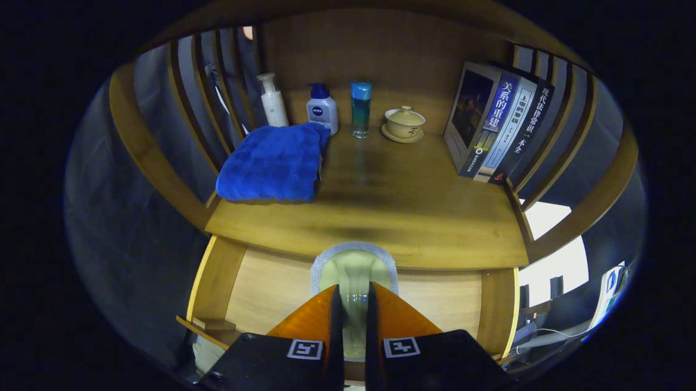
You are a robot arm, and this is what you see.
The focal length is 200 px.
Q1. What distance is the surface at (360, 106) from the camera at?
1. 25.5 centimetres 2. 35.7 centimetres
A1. 2. 35.7 centimetres

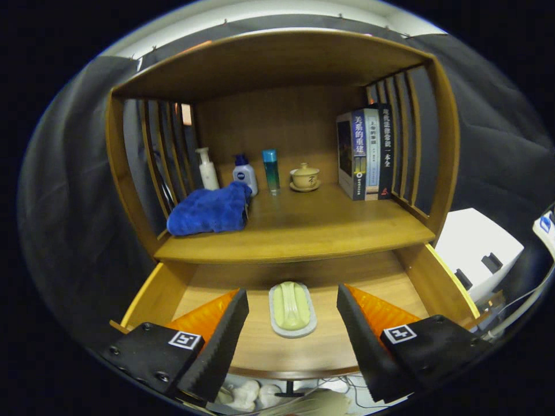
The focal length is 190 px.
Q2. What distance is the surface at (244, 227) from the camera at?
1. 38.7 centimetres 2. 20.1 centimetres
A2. 1. 38.7 centimetres

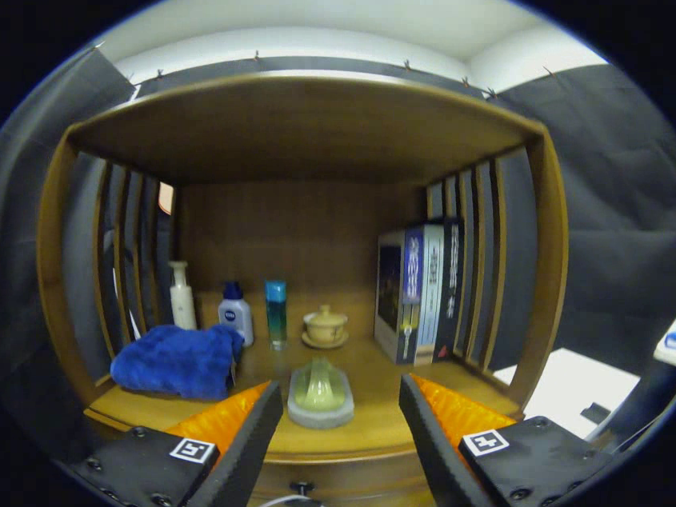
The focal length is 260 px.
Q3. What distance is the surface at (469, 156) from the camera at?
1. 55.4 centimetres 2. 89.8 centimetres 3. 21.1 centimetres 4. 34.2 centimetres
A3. 4. 34.2 centimetres

